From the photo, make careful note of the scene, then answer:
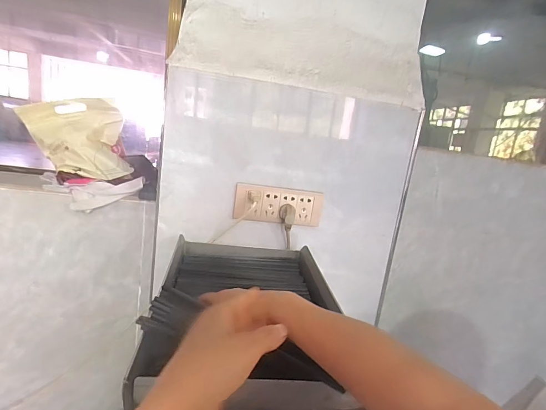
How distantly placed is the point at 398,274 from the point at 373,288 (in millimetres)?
168

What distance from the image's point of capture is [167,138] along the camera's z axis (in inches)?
25.37

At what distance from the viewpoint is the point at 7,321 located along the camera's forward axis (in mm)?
762

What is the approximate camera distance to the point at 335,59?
679mm

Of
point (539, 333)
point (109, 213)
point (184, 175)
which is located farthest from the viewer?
point (539, 333)

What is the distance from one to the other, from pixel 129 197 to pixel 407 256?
2.448ft

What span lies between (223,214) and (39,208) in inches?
16.04

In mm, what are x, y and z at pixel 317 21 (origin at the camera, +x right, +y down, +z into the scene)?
(90, -373, 665)

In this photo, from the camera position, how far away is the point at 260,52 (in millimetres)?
653

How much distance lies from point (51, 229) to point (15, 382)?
40.0 cm

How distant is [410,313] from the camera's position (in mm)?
937

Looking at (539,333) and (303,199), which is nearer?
(303,199)

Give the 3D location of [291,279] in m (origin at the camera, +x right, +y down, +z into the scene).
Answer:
(0.038, 0.152, 0.666)

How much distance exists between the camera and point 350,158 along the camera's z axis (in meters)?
0.735

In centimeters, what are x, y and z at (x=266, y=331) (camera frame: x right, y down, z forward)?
(-0.5, 9.9, 25.6)

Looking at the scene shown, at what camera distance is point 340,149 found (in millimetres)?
729

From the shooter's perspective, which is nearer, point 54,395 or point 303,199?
point 303,199

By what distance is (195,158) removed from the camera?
67.6cm

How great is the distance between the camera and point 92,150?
0.746 meters

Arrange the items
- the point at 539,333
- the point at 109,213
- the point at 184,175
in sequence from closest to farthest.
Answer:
the point at 184,175 < the point at 109,213 < the point at 539,333

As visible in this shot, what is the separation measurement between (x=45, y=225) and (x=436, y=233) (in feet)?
3.233

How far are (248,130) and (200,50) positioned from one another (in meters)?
0.173
